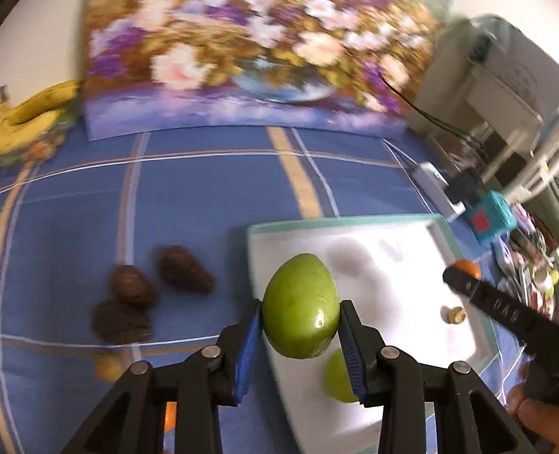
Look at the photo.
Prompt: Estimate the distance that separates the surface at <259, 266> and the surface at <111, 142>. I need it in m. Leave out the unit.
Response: 0.292

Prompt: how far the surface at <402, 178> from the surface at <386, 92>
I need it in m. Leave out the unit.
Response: 0.171

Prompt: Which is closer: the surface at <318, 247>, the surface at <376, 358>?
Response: surface at <376, 358>

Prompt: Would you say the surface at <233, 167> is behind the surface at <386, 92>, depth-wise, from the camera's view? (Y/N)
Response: N

